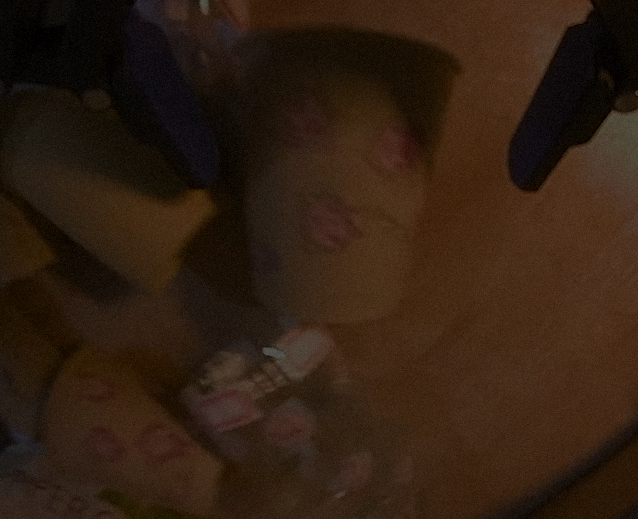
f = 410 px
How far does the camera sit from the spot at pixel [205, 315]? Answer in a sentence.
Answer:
The spot at pixel [205, 315] has a depth from the camera of 7.5 inches.
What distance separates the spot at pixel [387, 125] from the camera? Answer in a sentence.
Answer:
In this image, the depth of the spot at pixel [387, 125] is roughly 3.9 inches.
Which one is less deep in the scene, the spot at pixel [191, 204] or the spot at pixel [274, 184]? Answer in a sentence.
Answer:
When the spot at pixel [191, 204] and the spot at pixel [274, 184] are compared by distance to the camera, the closer is the spot at pixel [274, 184].
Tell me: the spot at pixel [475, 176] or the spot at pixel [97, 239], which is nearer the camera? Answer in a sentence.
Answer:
Of the spot at pixel [475, 176] and the spot at pixel [97, 239], nearest the camera position is the spot at pixel [97, 239].
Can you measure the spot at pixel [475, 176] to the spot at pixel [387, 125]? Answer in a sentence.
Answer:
The spot at pixel [475, 176] and the spot at pixel [387, 125] sit about 2.8 inches from each other.
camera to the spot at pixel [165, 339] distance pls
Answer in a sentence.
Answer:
Looking through the camera, the spot at pixel [165, 339] is about 7.8 inches away.
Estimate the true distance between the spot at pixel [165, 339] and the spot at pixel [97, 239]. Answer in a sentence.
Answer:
The straight-line distance between the spot at pixel [165, 339] and the spot at pixel [97, 239] is 3.3 inches.
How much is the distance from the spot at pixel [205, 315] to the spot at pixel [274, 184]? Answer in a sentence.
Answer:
The estimated distance from the spot at pixel [274, 184] to the spot at pixel [205, 315] is 4.0 inches.
